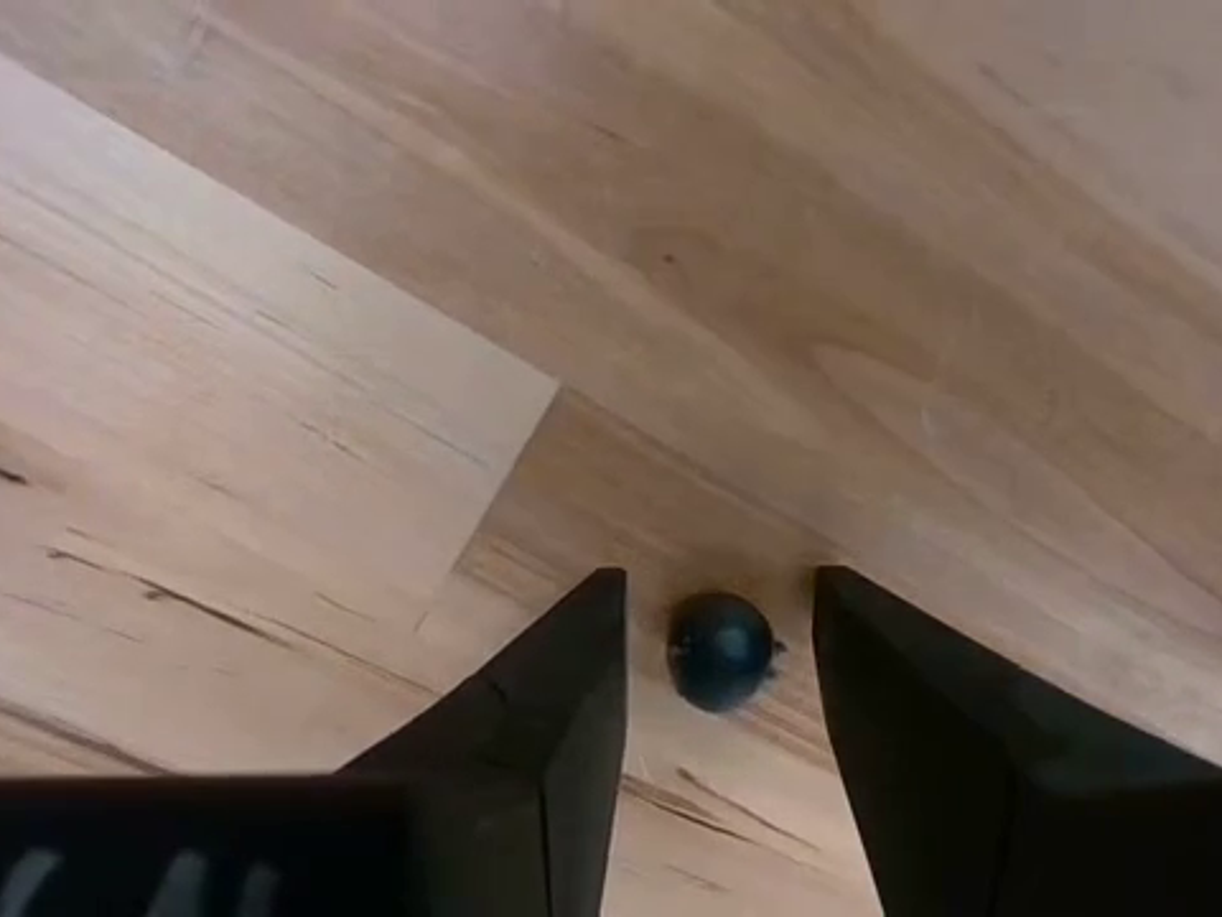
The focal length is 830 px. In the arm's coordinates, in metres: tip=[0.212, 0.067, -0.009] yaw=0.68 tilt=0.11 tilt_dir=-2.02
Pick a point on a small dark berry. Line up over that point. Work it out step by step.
Small dark berry: at (719, 650)
Where the gripper would land: (731, 592)
Error right in the image ≈ -0.001 m
Error up in the image ≈ -0.007 m
Image right, in the arm's axes = (cos(yaw), sin(yaw)) = (cos(0.68), sin(0.68)) = (0.778, 0.629)
Image up, in the arm's axes = (-sin(yaw), cos(yaw)) = (-0.629, 0.778)
Move = error right × image right + error up × image up = -0.001 × (0.778, 0.629) + (-0.007) × (-0.629, 0.778) = (0.004, -0.006) m
Target = tip + move = (0.212, 0.067) + (0.004, -0.006) = (0.216, 0.061) m
Length of the move = √(0.004² + (-0.006)²) = 0.007 m
Lined up before moving (within 0.02 m)? 0.007 < 0.02, so yes
